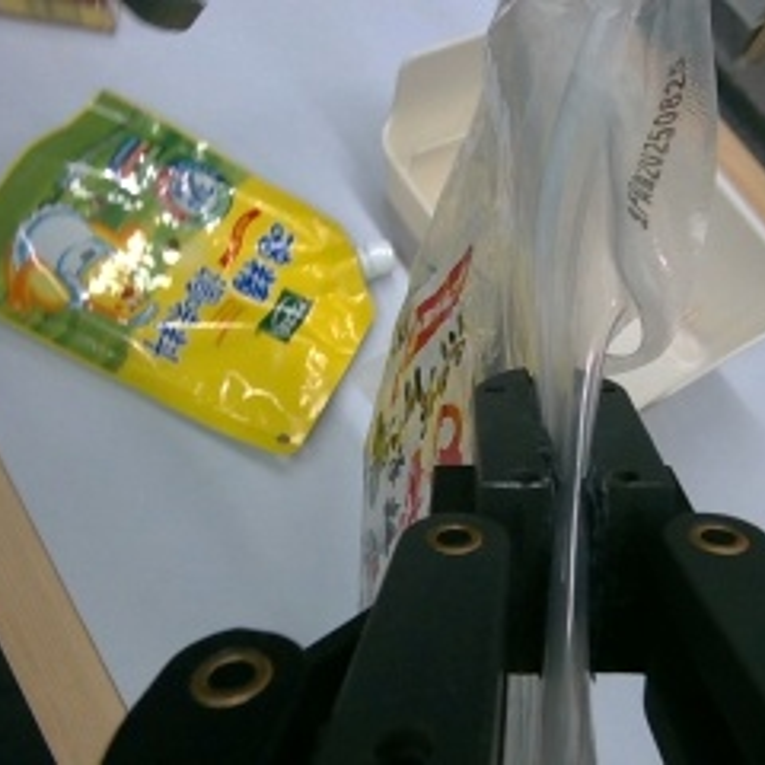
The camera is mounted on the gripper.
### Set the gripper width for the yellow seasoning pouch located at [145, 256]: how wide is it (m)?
Somewhere near 0.139 m.

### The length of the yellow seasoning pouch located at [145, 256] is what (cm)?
Somewhere around 20.0 cm.

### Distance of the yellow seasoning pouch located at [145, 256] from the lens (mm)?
The camera is 372 mm from the yellow seasoning pouch located at [145, 256].

